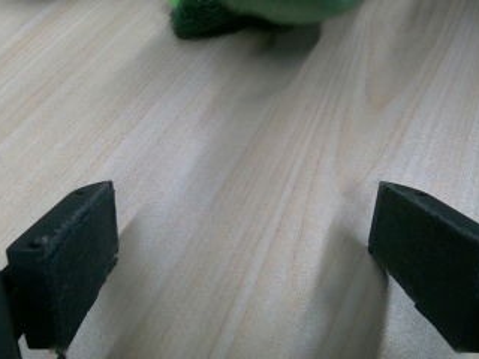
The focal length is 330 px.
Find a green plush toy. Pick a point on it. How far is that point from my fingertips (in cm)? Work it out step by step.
Where the fingertips would meet: pixel (243, 201), depth: about 11.4 cm
Green plush toy: pixel (202, 18), depth: about 14.2 cm
Ahead = object depth - fingertip depth = 14.2 - 11.4 = 2.8 cm
Right of the fingertips: about -1.5 cm
Down from the fingertips: about -7.8 cm
Total distance = sqrt(ahead^2 + right^2 + down^2) = sqrt(2.8^2 + (-1.5)^2 + (-7.8)^2) = 8.4 cm
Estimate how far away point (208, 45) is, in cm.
14.7
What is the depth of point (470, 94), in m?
0.13
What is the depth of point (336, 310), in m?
0.10
